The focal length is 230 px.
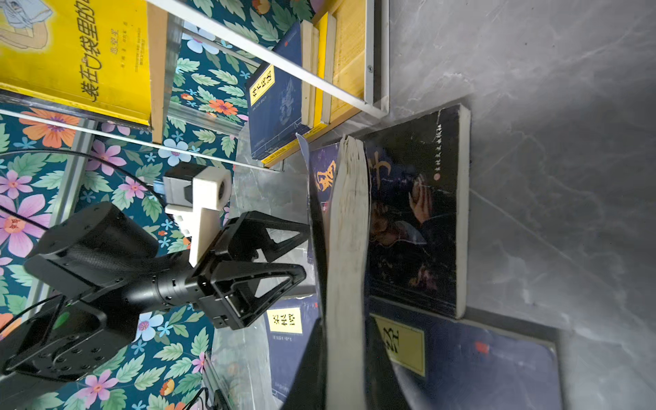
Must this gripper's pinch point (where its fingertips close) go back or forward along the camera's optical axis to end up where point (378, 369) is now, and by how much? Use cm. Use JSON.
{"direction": "back", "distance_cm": 3.1}

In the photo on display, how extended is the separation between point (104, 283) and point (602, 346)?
370mm

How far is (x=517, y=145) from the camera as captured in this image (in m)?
0.155

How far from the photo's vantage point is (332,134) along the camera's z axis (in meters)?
0.338

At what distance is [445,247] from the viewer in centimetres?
16.3

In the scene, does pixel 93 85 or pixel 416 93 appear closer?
pixel 416 93

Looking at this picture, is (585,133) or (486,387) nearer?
(486,387)

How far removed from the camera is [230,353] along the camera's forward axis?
56.1cm

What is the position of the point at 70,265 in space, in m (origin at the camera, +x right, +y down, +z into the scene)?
(-0.240, 0.056, 0.203)

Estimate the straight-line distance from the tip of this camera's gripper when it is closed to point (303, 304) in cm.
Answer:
23.2

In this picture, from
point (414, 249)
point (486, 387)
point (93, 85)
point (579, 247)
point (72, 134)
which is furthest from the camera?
point (72, 134)

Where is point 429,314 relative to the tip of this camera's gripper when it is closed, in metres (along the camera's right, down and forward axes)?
(0.065, 0.031, 0.077)

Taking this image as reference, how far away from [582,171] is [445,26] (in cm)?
16.4

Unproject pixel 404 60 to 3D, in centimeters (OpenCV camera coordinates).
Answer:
(6.5, -13.7, 24.7)

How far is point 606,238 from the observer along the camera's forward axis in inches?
4.58

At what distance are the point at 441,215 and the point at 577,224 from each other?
7.1 centimetres

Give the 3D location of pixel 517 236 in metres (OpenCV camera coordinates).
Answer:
(0.110, 0.023, 0.146)

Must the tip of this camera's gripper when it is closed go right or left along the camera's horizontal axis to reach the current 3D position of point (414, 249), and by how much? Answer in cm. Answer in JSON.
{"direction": "right", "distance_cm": 5.8}

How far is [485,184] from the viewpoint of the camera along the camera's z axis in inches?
6.49

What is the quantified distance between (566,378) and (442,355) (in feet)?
0.204

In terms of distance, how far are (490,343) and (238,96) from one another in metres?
0.794

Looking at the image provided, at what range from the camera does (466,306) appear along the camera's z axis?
0.161m

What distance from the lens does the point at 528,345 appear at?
126 mm

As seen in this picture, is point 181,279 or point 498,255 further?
point 181,279

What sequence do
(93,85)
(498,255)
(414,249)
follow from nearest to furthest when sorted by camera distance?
(498,255) → (414,249) → (93,85)

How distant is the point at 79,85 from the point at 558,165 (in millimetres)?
458

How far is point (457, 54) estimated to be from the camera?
0.200m
